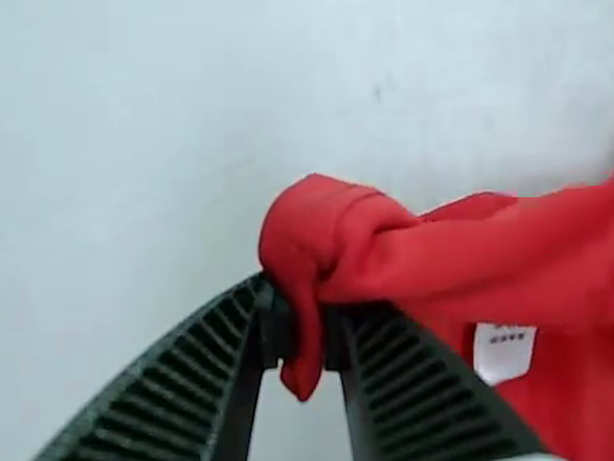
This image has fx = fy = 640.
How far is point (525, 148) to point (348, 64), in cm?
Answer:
7.9
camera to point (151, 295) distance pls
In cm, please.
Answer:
29.6
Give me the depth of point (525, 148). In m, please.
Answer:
0.211
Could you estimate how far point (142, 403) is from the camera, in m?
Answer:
0.094
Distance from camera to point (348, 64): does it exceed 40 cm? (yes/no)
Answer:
no
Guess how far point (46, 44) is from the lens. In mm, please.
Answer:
357
